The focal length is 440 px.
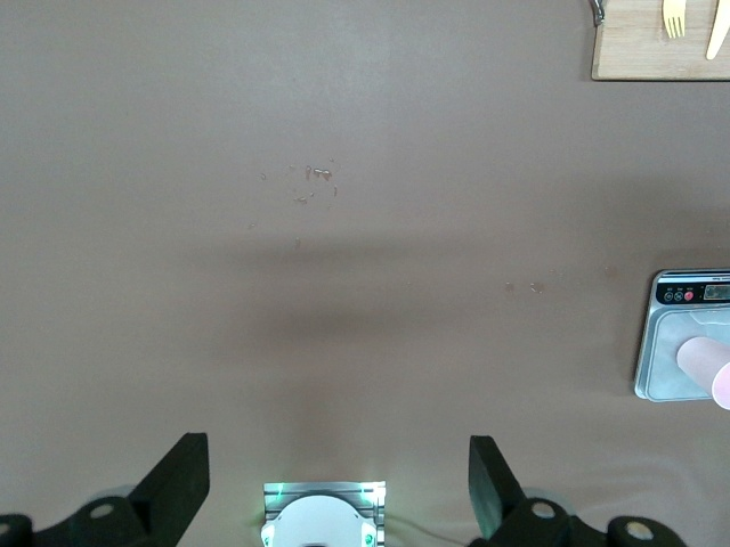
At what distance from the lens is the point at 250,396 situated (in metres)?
0.65

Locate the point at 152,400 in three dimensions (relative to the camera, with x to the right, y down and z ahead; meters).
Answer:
(-0.317, 0.179, 0.644)

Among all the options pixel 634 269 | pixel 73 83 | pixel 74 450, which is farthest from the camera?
pixel 74 450

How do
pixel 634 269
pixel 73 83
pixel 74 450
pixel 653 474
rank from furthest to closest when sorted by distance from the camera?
pixel 653 474 → pixel 74 450 → pixel 634 269 → pixel 73 83

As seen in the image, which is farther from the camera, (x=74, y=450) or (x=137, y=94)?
(x=74, y=450)

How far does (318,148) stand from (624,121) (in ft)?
1.29

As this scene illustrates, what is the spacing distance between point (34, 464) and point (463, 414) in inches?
25.86

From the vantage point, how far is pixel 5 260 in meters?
0.57

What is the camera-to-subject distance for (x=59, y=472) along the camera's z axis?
2.205ft

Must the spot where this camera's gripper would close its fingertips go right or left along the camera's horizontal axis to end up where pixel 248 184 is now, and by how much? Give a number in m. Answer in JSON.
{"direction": "left", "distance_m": 0.143}

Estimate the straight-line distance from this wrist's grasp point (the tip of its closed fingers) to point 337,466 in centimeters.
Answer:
58.1

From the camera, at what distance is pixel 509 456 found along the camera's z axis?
70.4 cm

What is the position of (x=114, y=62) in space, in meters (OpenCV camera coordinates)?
(-0.297, -0.254, 0.512)

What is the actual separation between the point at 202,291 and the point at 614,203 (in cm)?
56.9

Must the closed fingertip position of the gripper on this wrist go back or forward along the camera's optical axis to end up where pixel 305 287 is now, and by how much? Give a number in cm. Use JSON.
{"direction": "forward", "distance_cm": 44.0}

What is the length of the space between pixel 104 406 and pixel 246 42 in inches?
21.28

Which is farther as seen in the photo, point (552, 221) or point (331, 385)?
point (331, 385)

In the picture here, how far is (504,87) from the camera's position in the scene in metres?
0.54

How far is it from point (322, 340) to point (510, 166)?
1.135ft

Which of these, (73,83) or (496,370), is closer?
(73,83)

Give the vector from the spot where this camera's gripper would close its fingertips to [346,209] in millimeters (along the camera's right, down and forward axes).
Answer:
(-19, -153, 412)

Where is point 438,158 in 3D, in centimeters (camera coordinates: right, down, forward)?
(8.9, -15.3, 56.4)

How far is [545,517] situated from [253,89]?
543 mm

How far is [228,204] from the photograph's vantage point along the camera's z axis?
1.861 feet

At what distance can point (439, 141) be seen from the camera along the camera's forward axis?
558 millimetres

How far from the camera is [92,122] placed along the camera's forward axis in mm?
530

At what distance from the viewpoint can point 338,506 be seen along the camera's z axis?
694 millimetres
